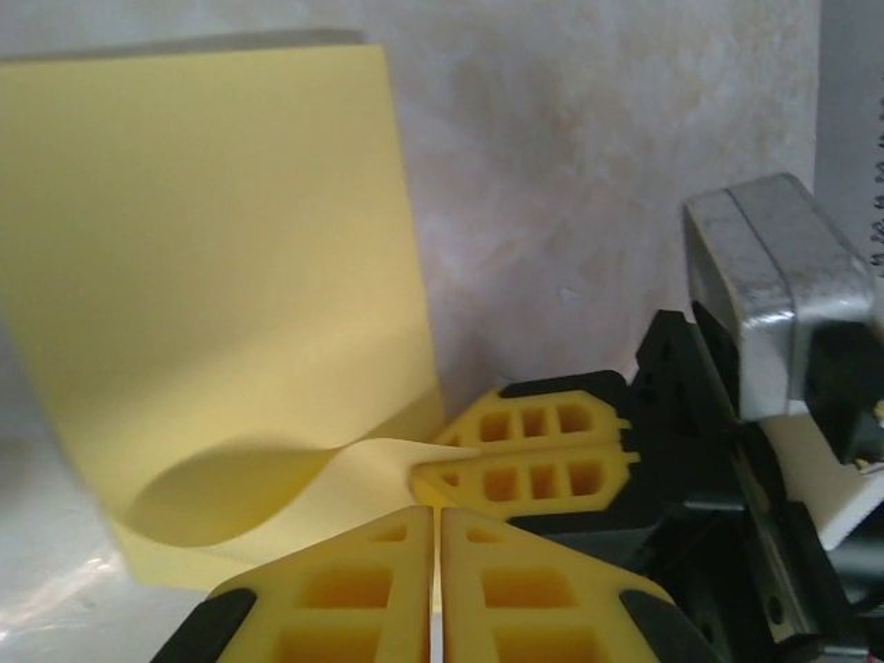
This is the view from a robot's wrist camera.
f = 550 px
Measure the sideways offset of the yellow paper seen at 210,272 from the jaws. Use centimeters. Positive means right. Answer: -5.2
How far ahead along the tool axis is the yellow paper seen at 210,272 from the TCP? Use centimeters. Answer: 4.8
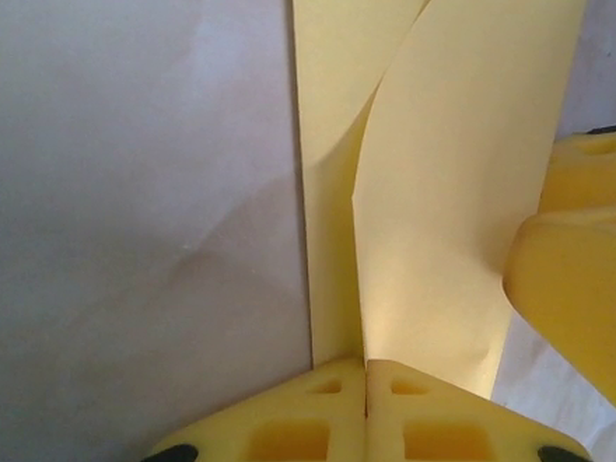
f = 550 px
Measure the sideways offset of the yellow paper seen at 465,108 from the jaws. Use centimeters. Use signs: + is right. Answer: 1.7
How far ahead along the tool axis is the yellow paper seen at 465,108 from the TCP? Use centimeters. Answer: 2.4
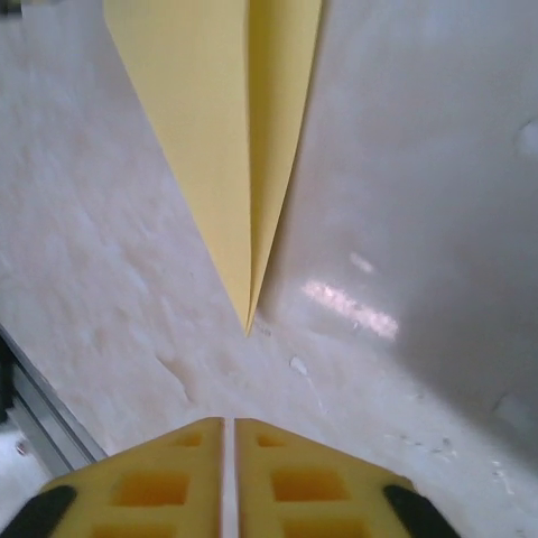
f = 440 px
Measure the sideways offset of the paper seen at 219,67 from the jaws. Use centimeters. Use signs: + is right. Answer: -0.3
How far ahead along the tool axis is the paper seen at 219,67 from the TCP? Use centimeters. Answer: 7.7
